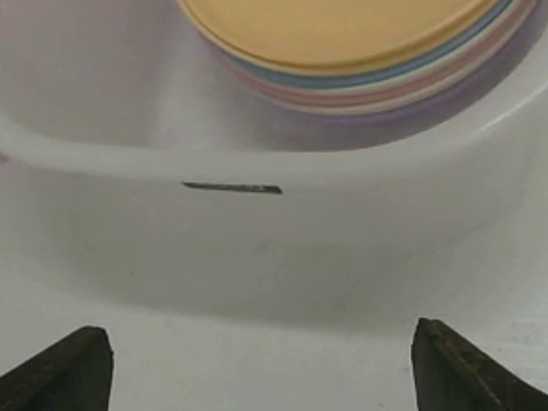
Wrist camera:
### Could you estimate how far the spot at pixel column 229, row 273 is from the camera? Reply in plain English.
About 0.414 m from the camera.

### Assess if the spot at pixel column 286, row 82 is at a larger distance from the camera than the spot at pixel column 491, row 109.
yep

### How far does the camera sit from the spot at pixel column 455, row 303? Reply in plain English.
Depth: 0.367 m.

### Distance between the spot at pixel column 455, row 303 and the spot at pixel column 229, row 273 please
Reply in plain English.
They're about 0.124 m apart.

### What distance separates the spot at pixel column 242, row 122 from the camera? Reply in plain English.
It's 0.449 m away.

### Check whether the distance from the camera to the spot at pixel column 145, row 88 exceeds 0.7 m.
nope

